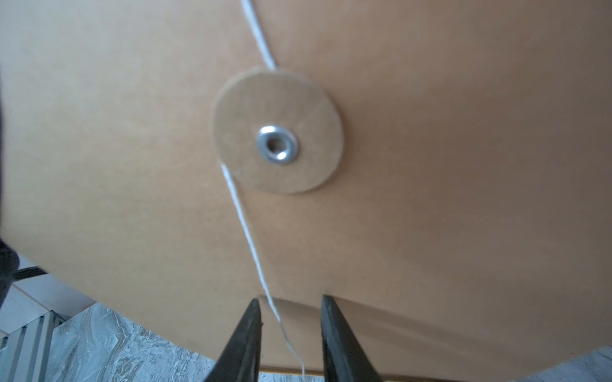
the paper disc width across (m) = 0.033
